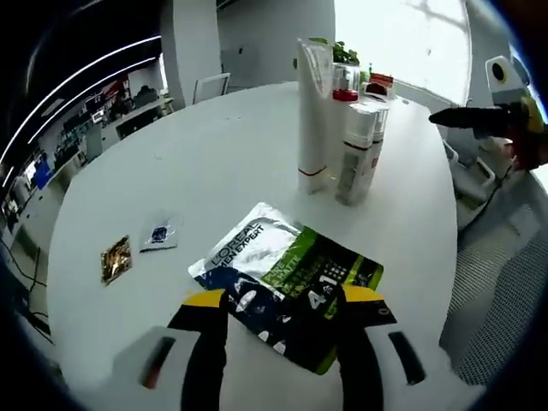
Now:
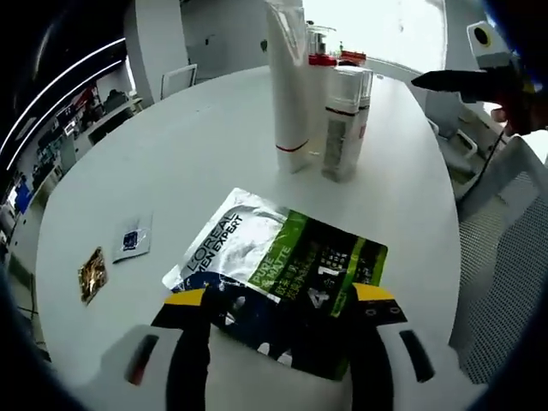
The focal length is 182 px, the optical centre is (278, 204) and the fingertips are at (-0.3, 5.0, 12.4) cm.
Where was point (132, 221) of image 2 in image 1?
[162, 218]
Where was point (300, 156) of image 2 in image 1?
[318, 179]
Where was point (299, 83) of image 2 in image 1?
[322, 115]
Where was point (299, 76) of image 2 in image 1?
[323, 109]
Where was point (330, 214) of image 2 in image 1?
[337, 233]
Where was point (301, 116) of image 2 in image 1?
[322, 145]
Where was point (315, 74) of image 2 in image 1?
[337, 109]
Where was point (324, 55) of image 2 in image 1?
[347, 91]
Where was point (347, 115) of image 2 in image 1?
[360, 149]
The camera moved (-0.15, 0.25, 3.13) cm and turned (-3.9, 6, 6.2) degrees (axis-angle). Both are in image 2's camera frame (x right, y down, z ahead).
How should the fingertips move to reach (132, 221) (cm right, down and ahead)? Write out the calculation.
In image 1: (162, 218)
Lens distortion: too large to triangulate
Depth ≈ 17.4 cm
Right of the camera ≈ -18.5 cm
Down from the camera ≈ 2.2 cm
Offset = (right, down, depth) − fingertips = (-18.5, 2.2, 17.4) − (-0.3, 5.0, 12.4) = (-18.2, -2.8, 5.0) cm
Between the fingers? no
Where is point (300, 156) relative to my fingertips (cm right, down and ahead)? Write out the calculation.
In image 1: (318, 179)
Lens distortion: small
With the camera's turn undone = (318, 179) rotated by (3.9, -6, -6.2) degrees = (295, 164)
Parallax in y = 164 − 156 = 8 px, too small to triangulate
Depth ≈ 19.8 cm
Right of the camera ≈ 2.6 cm
Down from the camera ≈ -5.5 cm
Offset = (right, down, depth) − fingertips = (2.6, -5.5, 19.8) − (-0.3, 5.0, 12.4) = (2.9, -10.5, 7.4) cm
Between the fingers? no
